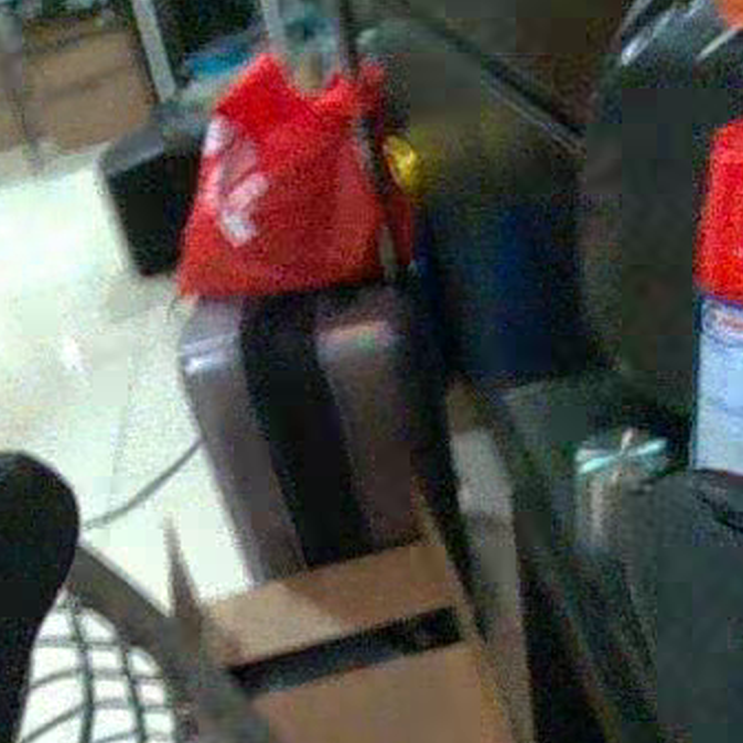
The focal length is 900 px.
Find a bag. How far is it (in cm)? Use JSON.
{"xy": [285, 214], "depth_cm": 86.8}
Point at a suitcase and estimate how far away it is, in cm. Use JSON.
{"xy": [316, 408], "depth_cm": 89.8}
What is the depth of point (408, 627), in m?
0.849
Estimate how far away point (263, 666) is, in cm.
85.6
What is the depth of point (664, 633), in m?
0.091
